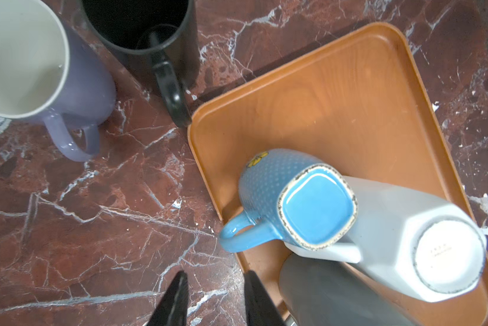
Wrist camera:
**Which way should someone move the glossy black ceramic mug at x=134, y=20 so it appears centred left-to-right in the photo, with the camera unchanged?**
Right.

**Which side of the purple white-lined ceramic mug at x=87, y=85 are the jaws on in the picture, left or right?**
Right.

**In image coordinates, must the glossy black ceramic mug at x=134, y=20 move up or down to reach the purple white-lined ceramic mug at x=87, y=85?**
Down.

